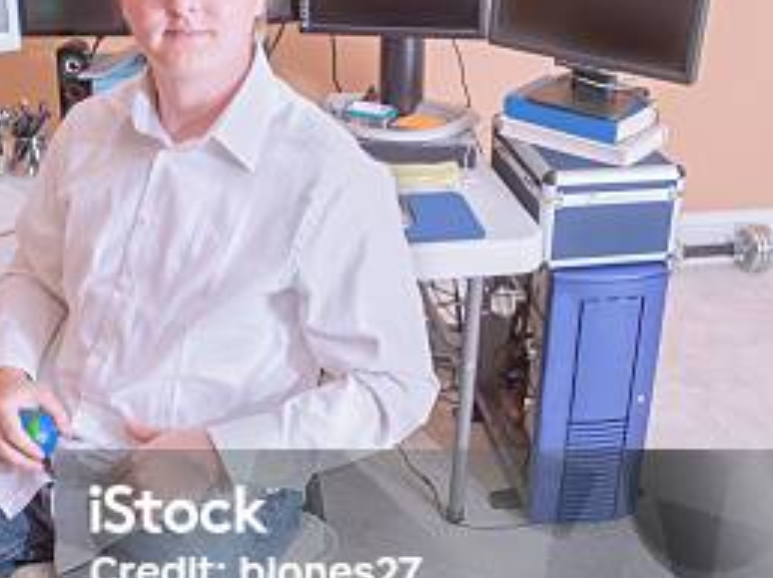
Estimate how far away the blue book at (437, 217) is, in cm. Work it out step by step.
Edge pixels: (405, 231), (484, 226)
Real size ≈ 12.3 cm
Size in pixels = √((484 − 405)² + (231 − 226)²) = 79 px
Focal length ≈ 1300 px
Distance = focal length × real size ÷ size in pixels = 1300 × 12.3 ÷ 79 = 202.4 cm
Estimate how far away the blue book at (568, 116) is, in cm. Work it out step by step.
Edge pixels: (500, 112), (655, 121)
Real size ≈ 25.4 cm
Size in pixels = √((655 − 500)² + (121 − 112)²) = 155 px
Distance = focal length × real size ÷ size in pixels = 1300 × 25.4 ÷ 155 = 213.0 cm
